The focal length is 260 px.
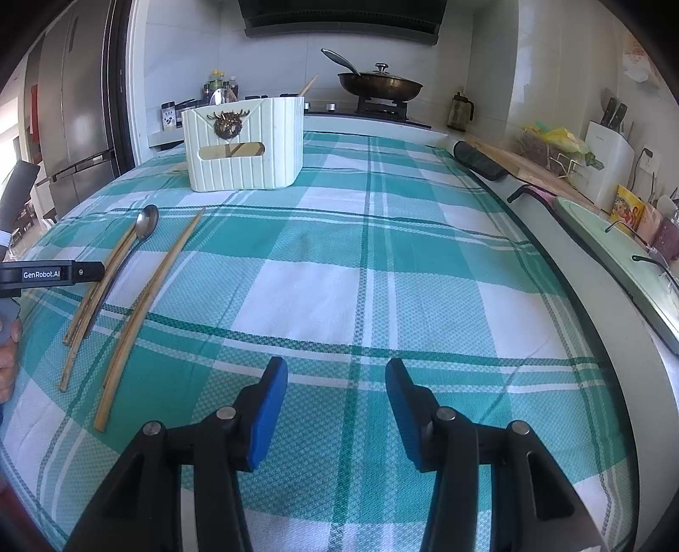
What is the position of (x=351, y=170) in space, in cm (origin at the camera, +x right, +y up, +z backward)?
(2.6, 20.3, -39.6)

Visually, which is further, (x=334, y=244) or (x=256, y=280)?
(x=334, y=244)

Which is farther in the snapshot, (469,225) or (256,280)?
(469,225)

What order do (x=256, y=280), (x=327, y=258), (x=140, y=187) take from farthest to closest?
(x=140, y=187), (x=327, y=258), (x=256, y=280)

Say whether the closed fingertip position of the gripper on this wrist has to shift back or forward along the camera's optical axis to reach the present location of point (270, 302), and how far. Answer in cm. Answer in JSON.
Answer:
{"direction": "forward", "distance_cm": 4.5}

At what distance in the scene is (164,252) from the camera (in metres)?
0.212

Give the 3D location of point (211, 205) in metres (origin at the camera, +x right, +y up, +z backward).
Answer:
(-0.152, 0.109, -0.283)

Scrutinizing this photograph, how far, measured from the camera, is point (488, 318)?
0.566 ft

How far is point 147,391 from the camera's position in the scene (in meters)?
0.113

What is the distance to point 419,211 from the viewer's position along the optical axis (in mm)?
295

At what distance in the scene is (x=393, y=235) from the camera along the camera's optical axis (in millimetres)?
246

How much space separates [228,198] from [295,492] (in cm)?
31.7

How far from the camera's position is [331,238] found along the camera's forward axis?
236mm

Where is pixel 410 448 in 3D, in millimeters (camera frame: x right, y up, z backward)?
(25, -50, -72)

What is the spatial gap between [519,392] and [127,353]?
0.829 ft

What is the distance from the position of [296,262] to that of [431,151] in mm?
600

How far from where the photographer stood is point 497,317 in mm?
173

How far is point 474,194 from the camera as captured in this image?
1.200ft

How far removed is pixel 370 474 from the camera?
97 mm

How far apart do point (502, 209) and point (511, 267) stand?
6.32 inches

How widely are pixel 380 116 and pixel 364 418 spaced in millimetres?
916

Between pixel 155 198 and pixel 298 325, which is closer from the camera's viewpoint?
pixel 298 325

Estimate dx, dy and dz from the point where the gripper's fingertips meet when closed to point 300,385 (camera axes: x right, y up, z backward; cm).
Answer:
(-1.9, -1.2, -0.2)

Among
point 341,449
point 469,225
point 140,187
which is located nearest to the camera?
point 341,449

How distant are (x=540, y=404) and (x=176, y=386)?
8.73 inches

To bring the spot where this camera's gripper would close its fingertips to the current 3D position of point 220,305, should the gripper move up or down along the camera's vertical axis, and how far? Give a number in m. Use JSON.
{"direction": "up", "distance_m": 0.029}

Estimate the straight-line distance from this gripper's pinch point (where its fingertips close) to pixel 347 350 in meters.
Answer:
0.021
